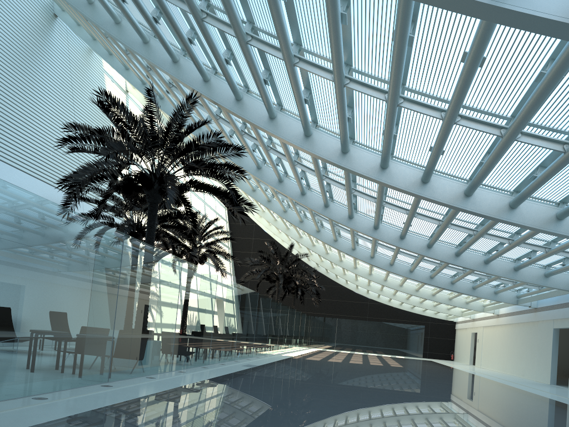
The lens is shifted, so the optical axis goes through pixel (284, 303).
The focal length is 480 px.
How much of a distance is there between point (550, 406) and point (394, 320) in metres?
29.4

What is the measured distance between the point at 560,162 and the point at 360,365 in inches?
605

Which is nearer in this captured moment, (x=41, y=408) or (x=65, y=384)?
(x=41, y=408)

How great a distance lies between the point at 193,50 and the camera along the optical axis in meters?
10.5

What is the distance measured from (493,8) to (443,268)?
15170 mm

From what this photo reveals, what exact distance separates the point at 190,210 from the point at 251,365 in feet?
17.7

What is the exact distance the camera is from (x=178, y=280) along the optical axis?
11283 millimetres

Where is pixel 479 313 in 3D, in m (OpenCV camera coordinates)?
(12.90, 0.67, 32.09)

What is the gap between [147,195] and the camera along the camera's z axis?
1214cm

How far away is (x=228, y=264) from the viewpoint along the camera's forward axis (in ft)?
136

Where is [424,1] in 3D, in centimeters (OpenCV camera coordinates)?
(141, -305, 490)

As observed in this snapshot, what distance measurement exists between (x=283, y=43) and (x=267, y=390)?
6.22 m

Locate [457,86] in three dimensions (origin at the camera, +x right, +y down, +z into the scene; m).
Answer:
(2.38, -3.00, 6.69)

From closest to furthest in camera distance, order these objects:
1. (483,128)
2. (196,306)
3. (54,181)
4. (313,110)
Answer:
(483,128), (313,110), (196,306), (54,181)

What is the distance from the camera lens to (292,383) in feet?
37.5

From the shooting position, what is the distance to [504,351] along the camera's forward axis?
26.0 metres

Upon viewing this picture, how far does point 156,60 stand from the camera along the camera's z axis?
11872mm

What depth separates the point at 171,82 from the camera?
15.2 m

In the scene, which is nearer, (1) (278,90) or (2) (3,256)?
(2) (3,256)

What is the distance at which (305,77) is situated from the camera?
9.27 metres

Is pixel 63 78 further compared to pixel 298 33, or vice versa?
pixel 63 78

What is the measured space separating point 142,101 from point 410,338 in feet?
85.7

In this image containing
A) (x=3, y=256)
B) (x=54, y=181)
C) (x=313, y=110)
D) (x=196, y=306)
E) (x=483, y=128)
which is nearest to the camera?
(x=3, y=256)
